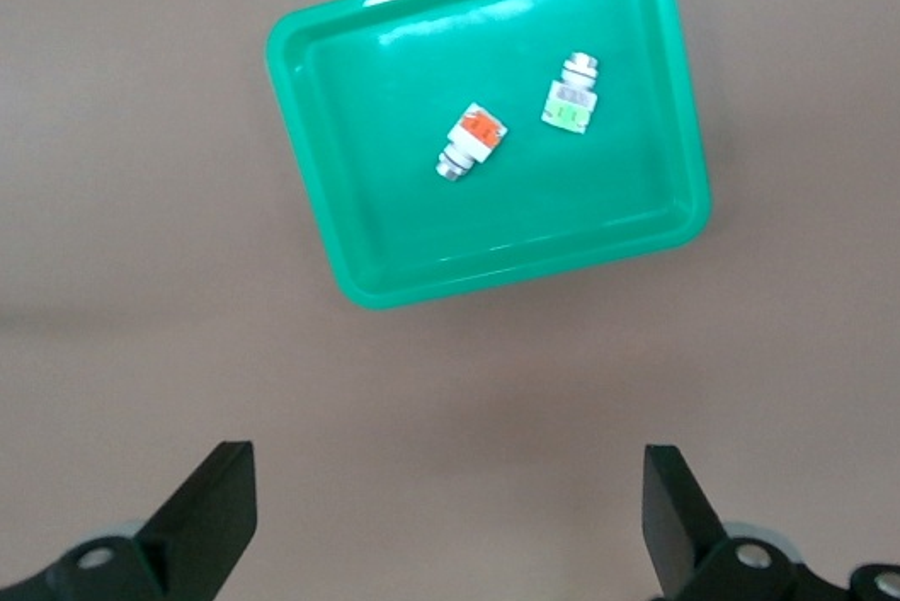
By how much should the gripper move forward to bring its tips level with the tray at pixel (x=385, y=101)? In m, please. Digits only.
0.42
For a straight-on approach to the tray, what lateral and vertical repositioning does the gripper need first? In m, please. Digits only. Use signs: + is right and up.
(-0.08, 0.12)
